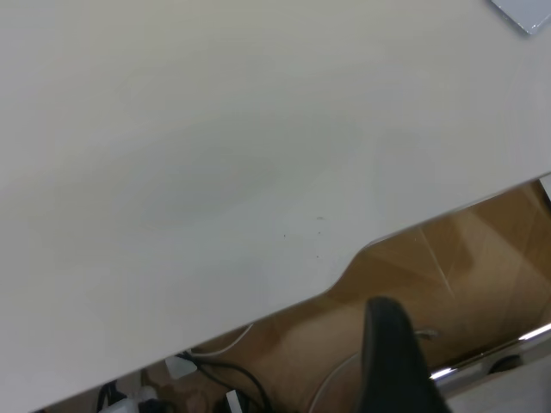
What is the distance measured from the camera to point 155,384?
1.179 meters

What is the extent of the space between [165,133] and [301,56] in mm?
145

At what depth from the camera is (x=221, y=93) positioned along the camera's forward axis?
484 millimetres

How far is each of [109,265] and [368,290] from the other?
2.852 feet

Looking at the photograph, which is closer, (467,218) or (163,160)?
(163,160)

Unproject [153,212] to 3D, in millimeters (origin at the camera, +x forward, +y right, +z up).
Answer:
(456, -110, 1)

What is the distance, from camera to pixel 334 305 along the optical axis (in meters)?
1.215

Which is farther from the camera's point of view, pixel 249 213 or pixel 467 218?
pixel 467 218

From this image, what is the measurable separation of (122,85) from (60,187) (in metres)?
0.108

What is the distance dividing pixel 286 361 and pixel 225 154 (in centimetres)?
81.6

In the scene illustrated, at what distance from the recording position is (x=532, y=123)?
479mm

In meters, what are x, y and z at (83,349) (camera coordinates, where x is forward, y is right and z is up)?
(0.425, -0.158, -0.110)

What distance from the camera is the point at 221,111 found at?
18.90 inches

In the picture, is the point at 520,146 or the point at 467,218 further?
the point at 467,218

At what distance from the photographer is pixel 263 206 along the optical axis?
17.99 inches

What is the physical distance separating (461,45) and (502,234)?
2.899 ft

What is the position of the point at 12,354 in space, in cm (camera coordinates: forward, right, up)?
(42.6, -21.5, -11.4)

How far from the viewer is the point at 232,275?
441 millimetres

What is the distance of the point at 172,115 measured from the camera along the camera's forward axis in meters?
0.479

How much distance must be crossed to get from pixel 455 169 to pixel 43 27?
402 millimetres

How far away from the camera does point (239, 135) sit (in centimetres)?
47.4
